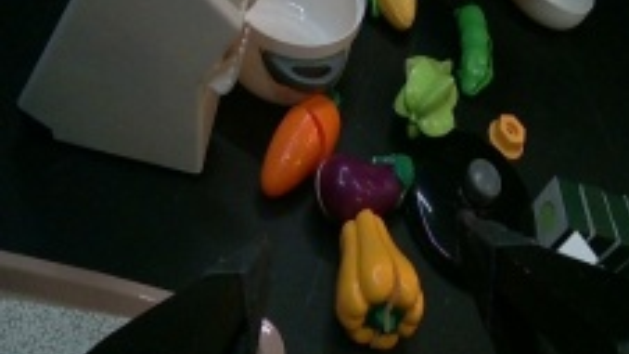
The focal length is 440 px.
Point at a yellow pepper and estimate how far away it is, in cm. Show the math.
Position in the image: (379, 296)
Edge pixels: (338, 278), (418, 278)
Apparent span = 418 - 338 = 80 px
True span ≈ 4.6 cm
Depth = focal length * true span / apparent span = 440 * 4.6 / 80 = 25.3 cm
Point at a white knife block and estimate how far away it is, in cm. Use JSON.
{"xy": [129, 68], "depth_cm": 23.4}
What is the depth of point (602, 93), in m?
0.479
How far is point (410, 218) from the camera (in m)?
0.317
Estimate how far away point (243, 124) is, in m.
0.321
